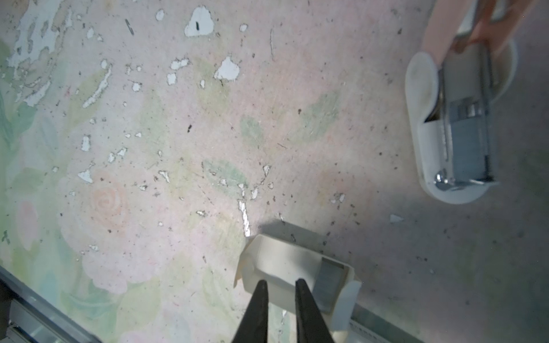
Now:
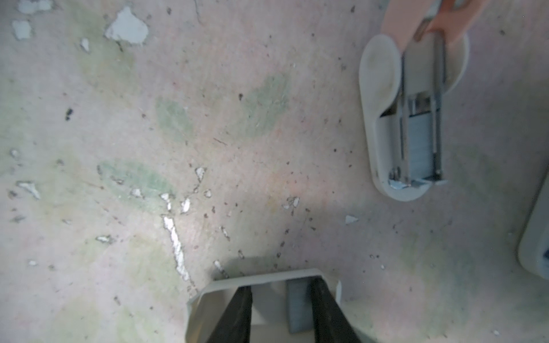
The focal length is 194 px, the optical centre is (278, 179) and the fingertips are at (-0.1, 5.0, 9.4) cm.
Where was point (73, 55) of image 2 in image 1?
[195, 91]
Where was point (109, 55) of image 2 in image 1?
[215, 89]
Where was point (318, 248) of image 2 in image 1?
[362, 242]
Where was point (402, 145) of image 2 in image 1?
[446, 148]
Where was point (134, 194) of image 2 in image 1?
[222, 183]
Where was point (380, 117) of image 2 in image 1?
[424, 123]
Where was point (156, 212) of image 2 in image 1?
[234, 197]
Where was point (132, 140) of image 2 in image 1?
[223, 145]
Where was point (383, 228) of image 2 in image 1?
[432, 231]
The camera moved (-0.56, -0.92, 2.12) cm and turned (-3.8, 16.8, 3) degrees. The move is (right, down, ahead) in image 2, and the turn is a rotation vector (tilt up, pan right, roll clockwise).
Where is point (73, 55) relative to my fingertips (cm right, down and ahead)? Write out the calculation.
In image 1: (195, 91)
Lens distortion: small
With the camera's turn undone = (195, 91) rotated by (3.8, -16.8, -3) degrees = (104, 62)
Shift in x = 104 − 73 = 31 px
Pixels from centre = 104 − 278 = -174 px
Depth = (focal length × move right − pixels from centre × move ahead) / shift = (194 × (-0.56) − (-174) × 2.12) / 31 = (-108.64 − (-368.88)) / 31 = 260.24 / 31 = 8.4 cm
Right of the camera ≈ -8.9 cm
Down from the camera ≈ -5.0 cm
Offset = (right, down, depth) − fingertips = (-8.9, -5.0, 8.4) − (-0.1, 5.0, 9.4) = (-8.8, -10.0, -1.0) cm
If I closed now, would that point be between the fingertips? no
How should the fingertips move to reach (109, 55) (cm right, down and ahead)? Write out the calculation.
In image 1: (215, 89)
Lens distortion: small
With the camera's turn undone = (215, 89) rotated by (3.8, -16.8, -3) degrees = (133, 62)
Shift in x = 133 − 109 = 24 px
Pixels from centre = 133 − 278 = -145 px
Depth = (focal length × move right − pixels from centre × move ahead) / shift = (194 × (-0.56) − (-145) × 2.12) / 24 = (-108.64 − (-307.4)) / 24 = 198.76 / 24 = 8.3 cm
Right of the camera ≈ -7.3 cm
Down from the camera ≈ -5.0 cm
Offset = (right, down, depth) − fingertips = (-7.3, -5.0, 8.3) − (-0.1, 5.0, 9.4) = (-7.2, -10.0, -1.1) cm
If I closed now, would that point be between the fingertips? no
